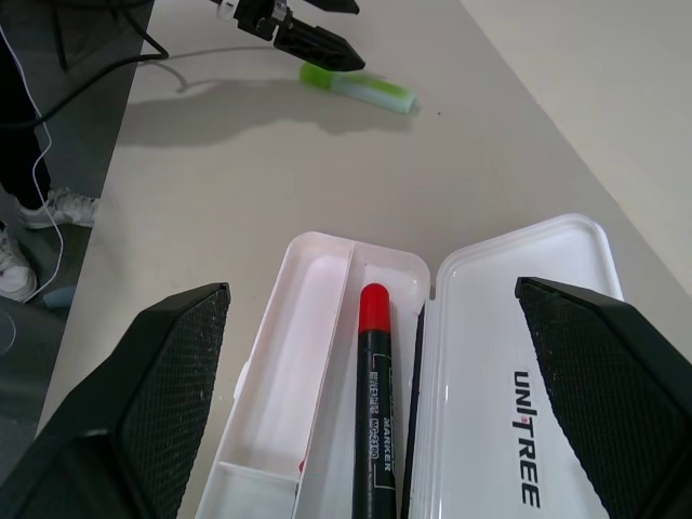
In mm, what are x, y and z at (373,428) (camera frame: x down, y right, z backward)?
(83, 16, -209)

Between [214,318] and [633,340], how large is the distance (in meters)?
0.08

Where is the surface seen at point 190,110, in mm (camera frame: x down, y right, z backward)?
(-122, -122, -346)

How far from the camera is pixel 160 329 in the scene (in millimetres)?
69

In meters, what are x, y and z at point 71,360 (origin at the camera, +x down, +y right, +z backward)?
(0.053, -0.140, -0.220)

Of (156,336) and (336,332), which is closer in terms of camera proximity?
(156,336)

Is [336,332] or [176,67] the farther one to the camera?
[176,67]

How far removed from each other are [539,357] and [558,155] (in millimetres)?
314

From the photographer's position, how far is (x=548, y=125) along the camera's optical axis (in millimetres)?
379

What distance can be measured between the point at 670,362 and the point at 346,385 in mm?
182

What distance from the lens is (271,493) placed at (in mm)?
198

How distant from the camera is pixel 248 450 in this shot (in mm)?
208

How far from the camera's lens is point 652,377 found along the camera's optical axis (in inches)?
2.38

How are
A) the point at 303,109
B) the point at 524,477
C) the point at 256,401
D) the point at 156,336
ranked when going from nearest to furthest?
the point at 156,336
the point at 524,477
the point at 256,401
the point at 303,109

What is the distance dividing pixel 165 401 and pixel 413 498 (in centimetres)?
16.0

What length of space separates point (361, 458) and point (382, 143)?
23.3 cm

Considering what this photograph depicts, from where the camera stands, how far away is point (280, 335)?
243 millimetres

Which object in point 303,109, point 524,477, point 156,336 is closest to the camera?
point 156,336

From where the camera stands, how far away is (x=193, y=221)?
280 millimetres

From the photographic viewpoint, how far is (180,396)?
0.07 metres

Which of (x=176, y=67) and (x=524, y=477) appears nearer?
(x=524, y=477)

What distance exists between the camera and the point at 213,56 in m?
0.39

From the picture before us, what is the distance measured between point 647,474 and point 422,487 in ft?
0.47
